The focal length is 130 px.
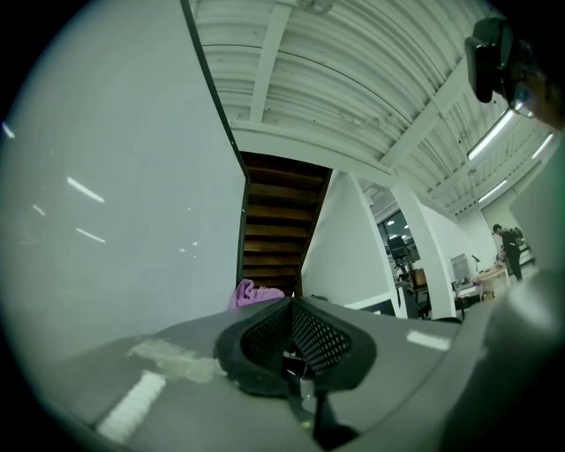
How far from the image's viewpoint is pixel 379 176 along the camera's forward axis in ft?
4.803

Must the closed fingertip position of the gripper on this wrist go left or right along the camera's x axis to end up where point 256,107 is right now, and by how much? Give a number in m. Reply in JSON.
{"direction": "left", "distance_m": 0.256}

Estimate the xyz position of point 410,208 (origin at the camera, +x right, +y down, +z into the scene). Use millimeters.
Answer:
(1620, -278, 1390)

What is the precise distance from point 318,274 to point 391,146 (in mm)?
2068

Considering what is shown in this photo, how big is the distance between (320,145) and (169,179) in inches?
52.74

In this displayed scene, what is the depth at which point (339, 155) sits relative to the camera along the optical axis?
1.224m

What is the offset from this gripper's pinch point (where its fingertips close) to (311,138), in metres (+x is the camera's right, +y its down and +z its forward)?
(0.200, -0.874, 0.944)

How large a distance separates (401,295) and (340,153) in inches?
67.33

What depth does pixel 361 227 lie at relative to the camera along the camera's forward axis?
1.239 m

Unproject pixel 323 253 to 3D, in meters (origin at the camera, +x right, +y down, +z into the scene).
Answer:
(0.507, 0.344, 1.859)

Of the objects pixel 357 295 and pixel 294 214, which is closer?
pixel 357 295

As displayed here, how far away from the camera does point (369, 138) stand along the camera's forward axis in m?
1.253

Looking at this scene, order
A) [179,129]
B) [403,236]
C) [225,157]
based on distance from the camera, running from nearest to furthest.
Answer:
[179,129], [225,157], [403,236]

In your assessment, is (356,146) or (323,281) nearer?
(356,146)

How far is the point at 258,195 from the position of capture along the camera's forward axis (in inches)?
59.98

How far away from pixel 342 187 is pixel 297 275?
1.652 meters

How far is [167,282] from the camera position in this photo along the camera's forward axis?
0.074 meters

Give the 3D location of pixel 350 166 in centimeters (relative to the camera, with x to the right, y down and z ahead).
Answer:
(69.6, -71.3, 134.5)

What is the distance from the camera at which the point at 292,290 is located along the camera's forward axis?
2512 millimetres

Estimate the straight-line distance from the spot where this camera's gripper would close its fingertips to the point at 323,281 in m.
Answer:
1.870

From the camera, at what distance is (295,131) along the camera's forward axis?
1.001 meters

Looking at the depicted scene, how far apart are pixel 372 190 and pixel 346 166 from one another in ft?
19.637

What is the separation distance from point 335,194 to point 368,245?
84.1 cm

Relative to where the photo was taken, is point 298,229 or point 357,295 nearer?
point 357,295

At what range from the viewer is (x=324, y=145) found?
1118 mm

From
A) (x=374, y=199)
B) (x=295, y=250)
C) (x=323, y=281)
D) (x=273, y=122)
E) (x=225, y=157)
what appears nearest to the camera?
(x=225, y=157)

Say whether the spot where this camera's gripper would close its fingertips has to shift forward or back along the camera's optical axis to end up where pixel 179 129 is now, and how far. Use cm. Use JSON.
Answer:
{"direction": "back", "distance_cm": 2.5}
